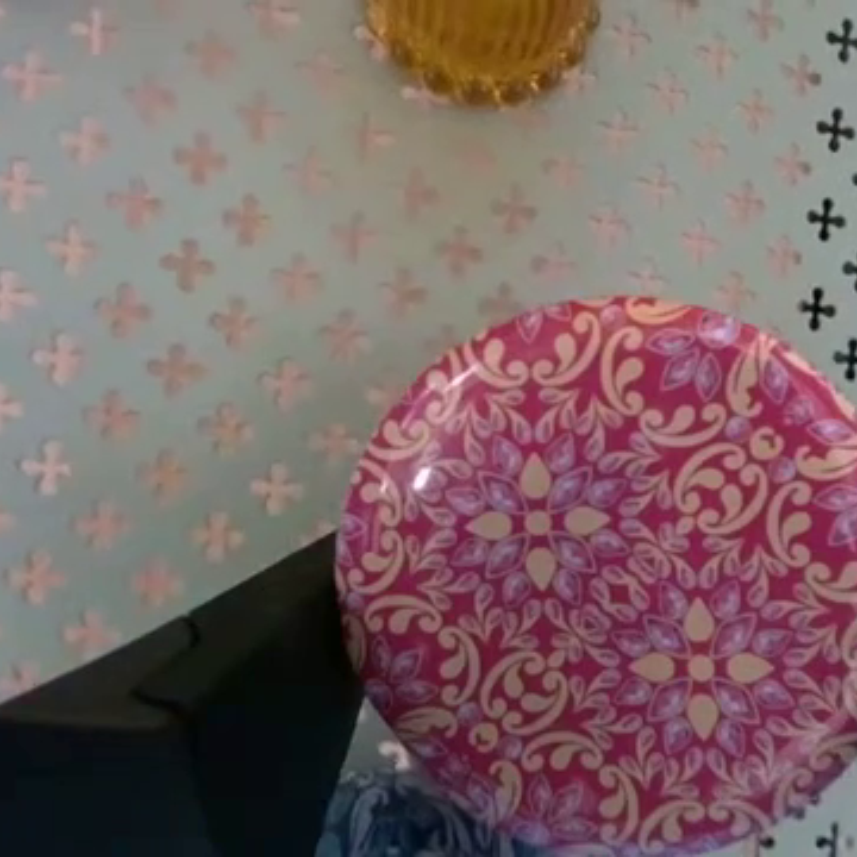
Input: I need to know whether the pink patterned holder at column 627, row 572 is less than 5.4 centimeters from the hand's fingertips. Return a boolean.
Output: True
